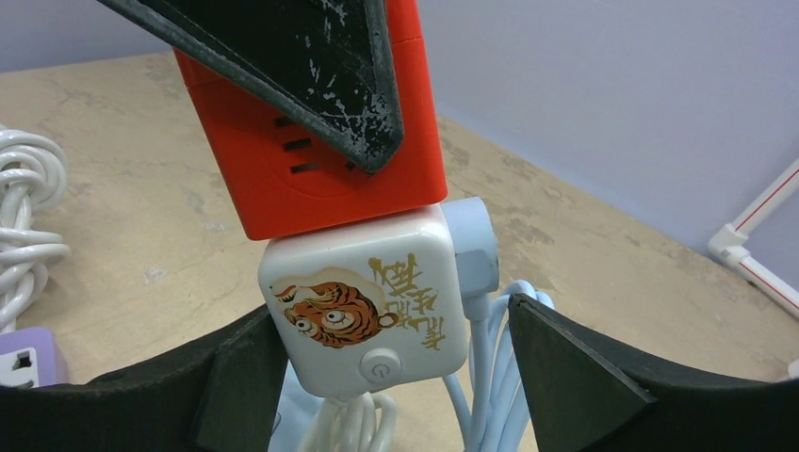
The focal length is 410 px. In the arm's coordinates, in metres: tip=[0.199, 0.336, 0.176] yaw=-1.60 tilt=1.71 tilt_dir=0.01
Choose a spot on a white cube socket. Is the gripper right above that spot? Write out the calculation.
White cube socket: pixel (359, 280)
Where the gripper would land: below the image
Offset right in the image ≈ -0.020 m
Offset up in the image ≈ -0.025 m, after correcting for the viewing angle (in raw pixels, the point is above the landing spot)
Image right, in the arm's axes = (cos(yaw), sin(yaw)) = (cos(-1.60), sin(-1.60)) = (-0.029, -1.000)
Image up, in the arm's axes = (-sin(yaw), cos(yaw)) = (1.000, -0.029)
Move = offset right × image right + offset up × image up = -0.020 × (-0.029, -1.000) + (-0.025) × (1.000, -0.029) = (-0.024, 0.021) m
Goal = tip + move = (0.199, 0.336) + (-0.024, 0.021) = (0.175, 0.357) m
Length of the move = √((-0.024)² + 0.021²) = 0.032 m
Lined up (within 0.02 m)? 0.032 ≥ 0.02, so no
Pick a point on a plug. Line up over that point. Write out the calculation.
Plug: pixel (31, 360)
Where the gripper would land: below the image
Offset right in the image ≈ -0.175 m
Offset up in the image ≈ 0.031 m
Image right, in the arm's axes = (cos(yaw), sin(yaw)) = (cos(-1.60), sin(-1.60)) = (-0.029, -1.000)
Image up, in the arm's axes = (-sin(yaw), cos(yaw)) = (1.000, -0.029)
Move = offset right × image right + offset up × image up = -0.175 × (-0.029, -1.000) + 0.031 × (1.000, -0.029) = (0.036, 0.174) m
Goal = tip + move = (0.199, 0.336) + (0.036, 0.174) = (0.235, 0.510) m
Length of the move = √(0.036² + 0.174²) = 0.178 m
Lined up already (within 0.02 m)? 0.178 ≥ 0.02, so no
